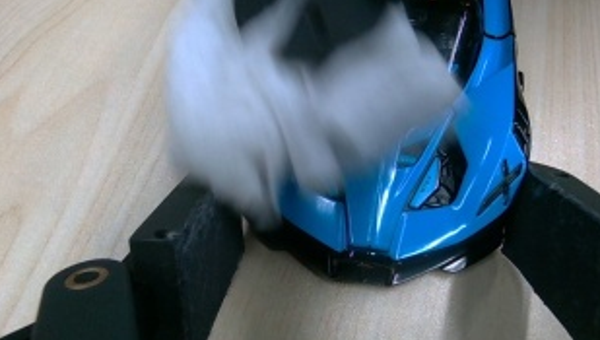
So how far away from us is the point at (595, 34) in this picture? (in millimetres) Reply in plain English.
Relative to the camera, the point at (595, 34) sits at a depth of 134 millimetres.

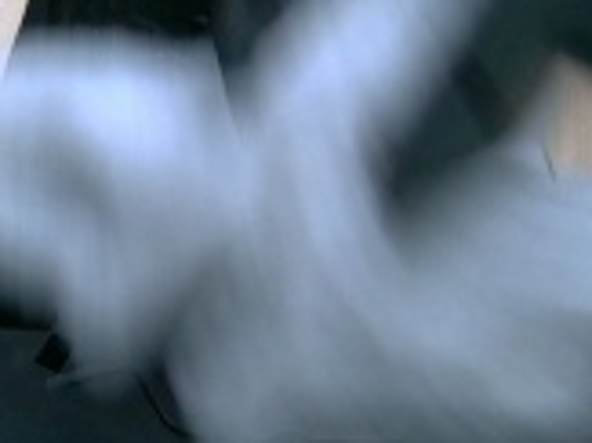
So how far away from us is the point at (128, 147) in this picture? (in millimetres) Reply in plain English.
Relative to the camera, the point at (128, 147) sits at a depth of 60 millimetres.

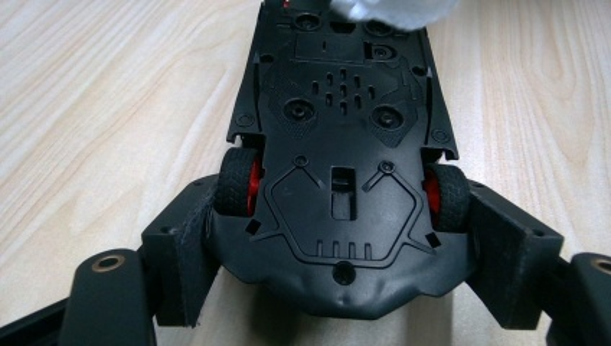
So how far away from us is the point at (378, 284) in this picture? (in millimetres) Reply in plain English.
Relative to the camera, the point at (378, 284) sits at a depth of 65 millimetres.

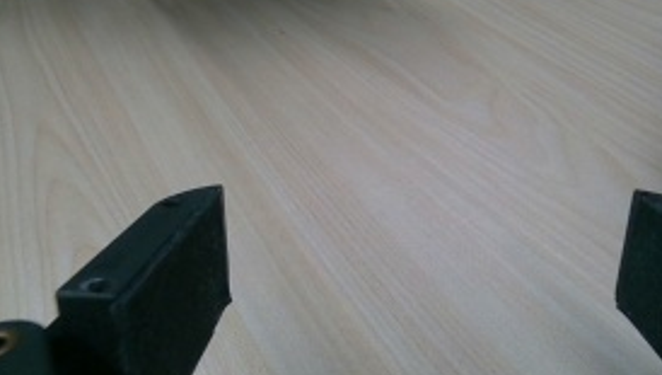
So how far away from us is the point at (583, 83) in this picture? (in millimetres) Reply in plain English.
Relative to the camera, the point at (583, 83) sits at a depth of 234 millimetres.

